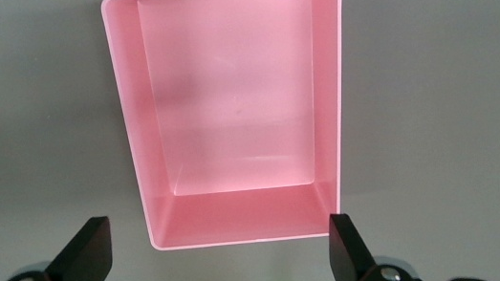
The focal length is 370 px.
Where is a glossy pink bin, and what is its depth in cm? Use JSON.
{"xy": [227, 68], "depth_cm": 49.4}
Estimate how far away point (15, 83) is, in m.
0.490
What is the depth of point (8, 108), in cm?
50.2
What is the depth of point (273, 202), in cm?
53.2
